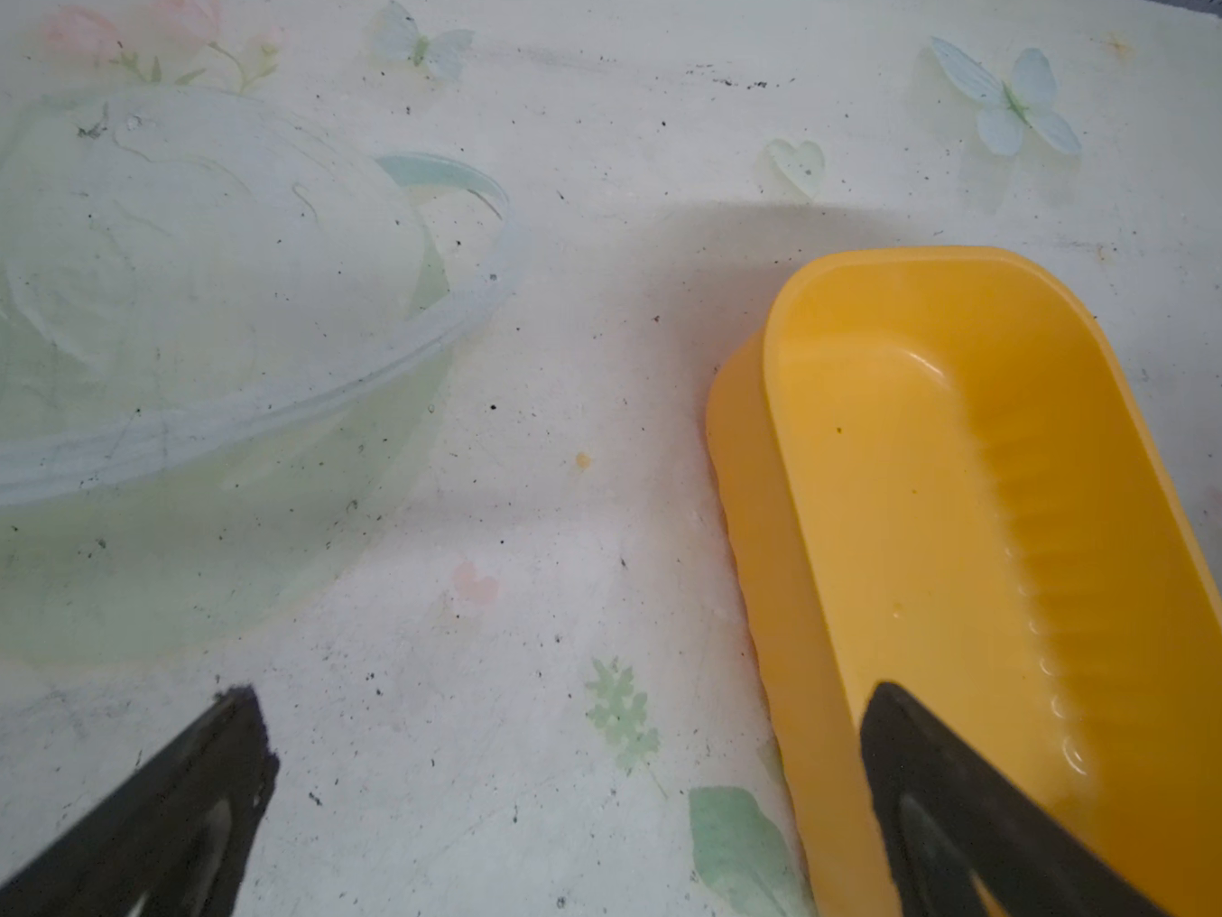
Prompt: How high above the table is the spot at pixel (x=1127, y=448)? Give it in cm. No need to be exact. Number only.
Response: 6

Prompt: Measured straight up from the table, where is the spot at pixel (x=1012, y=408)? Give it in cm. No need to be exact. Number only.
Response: 2

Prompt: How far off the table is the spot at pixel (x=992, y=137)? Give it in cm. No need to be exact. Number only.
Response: 0

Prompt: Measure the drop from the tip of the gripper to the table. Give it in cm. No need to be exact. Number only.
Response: 12

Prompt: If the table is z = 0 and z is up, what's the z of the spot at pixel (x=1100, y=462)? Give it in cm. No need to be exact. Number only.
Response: 5

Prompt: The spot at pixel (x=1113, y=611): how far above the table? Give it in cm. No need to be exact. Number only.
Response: 3

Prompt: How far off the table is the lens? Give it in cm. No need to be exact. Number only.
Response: 23

